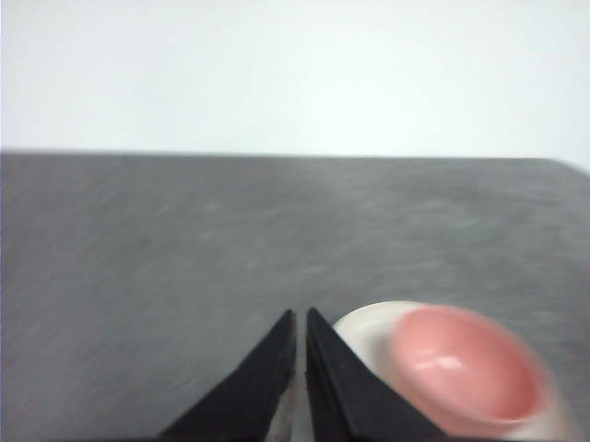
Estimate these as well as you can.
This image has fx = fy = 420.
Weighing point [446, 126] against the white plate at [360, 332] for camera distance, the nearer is the white plate at [360, 332].
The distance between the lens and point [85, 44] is 615 millimetres.
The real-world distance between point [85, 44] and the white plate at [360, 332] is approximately 563 millimetres.
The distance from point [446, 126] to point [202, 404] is 950 millimetres.
